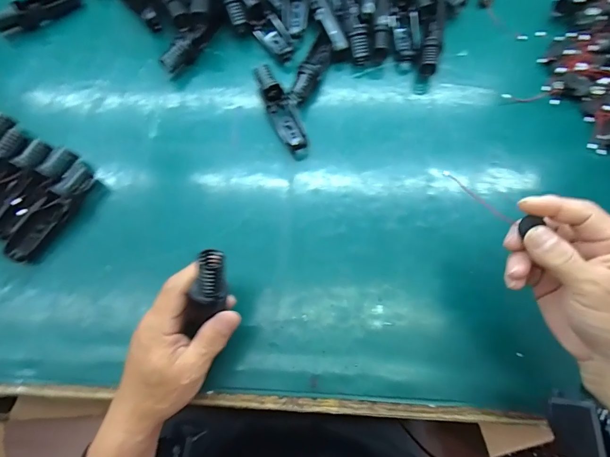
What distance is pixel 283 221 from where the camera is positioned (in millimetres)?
399

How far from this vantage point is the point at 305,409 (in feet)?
1.110

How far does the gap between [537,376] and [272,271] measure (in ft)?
0.927

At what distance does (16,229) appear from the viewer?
384 millimetres

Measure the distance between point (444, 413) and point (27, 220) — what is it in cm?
48.4

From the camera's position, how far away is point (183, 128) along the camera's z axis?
0.438 meters

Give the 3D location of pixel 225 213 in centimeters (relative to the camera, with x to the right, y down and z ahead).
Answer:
(-9.2, -1.7, 40.6)

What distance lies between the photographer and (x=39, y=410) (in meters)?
0.794

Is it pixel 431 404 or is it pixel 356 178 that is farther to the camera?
pixel 356 178

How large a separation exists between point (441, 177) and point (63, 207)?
1.435 ft

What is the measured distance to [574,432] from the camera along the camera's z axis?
10.15 inches

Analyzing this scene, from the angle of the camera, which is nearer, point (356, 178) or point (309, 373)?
point (309, 373)

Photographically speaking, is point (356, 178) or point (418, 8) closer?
point (356, 178)

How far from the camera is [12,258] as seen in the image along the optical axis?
1.236 feet

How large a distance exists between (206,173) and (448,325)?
12.70 inches

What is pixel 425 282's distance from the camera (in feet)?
1.250

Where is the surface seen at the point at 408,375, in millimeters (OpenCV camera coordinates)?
(104, 147, 349)

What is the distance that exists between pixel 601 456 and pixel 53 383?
1.566ft

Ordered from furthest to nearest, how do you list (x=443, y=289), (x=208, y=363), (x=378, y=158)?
(x=378, y=158)
(x=443, y=289)
(x=208, y=363)

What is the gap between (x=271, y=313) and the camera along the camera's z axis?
367 mm

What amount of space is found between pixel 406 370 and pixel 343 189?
0.206 meters

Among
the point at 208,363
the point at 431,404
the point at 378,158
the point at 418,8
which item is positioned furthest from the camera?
the point at 418,8

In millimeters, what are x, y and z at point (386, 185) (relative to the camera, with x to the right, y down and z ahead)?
(96, -50, 409)
